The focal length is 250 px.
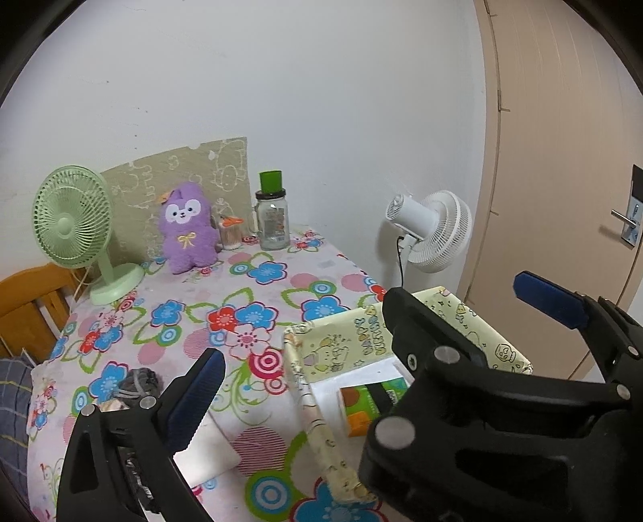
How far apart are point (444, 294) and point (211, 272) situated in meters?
0.457

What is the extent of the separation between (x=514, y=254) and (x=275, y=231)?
3.336 feet

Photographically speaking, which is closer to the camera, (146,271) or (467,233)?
(146,271)

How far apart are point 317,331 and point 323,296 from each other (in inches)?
7.84

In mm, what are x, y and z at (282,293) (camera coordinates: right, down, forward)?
(-73, 23, 434)

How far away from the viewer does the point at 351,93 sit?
0.584m

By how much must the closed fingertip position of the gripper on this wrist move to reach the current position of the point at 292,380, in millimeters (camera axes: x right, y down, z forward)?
(-27, 50, 68)

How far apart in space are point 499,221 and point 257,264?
105.4 cm

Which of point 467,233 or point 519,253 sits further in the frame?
point 519,253

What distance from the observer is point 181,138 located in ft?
1.543

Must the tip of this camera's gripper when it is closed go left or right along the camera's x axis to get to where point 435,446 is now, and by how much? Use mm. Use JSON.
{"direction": "right", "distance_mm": 23}

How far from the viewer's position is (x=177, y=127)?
450 mm

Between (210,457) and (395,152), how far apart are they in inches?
35.86

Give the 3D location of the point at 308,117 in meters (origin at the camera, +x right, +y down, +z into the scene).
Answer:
(-0.043, -0.459, 0.583)

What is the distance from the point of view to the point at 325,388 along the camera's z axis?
258 millimetres

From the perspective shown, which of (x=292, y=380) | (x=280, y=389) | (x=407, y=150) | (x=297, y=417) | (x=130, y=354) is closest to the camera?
(x=292, y=380)

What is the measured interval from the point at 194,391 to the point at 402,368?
25.4cm

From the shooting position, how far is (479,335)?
216 millimetres

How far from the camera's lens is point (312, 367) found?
0.247 meters

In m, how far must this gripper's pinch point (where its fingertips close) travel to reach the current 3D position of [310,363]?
0.124

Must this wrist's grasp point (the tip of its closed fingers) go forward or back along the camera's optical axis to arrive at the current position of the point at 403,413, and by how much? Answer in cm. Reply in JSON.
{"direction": "back", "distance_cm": 8.5}

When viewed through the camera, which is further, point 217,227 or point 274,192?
point 217,227

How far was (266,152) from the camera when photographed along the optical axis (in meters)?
0.592

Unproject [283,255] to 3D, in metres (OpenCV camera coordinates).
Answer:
(-0.093, -0.058, 0.564)

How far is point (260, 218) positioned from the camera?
1.795ft

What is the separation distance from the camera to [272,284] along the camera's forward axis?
46.0 centimetres

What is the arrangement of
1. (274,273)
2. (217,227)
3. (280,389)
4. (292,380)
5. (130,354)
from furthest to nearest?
(217,227) > (274,273) > (130,354) > (280,389) > (292,380)
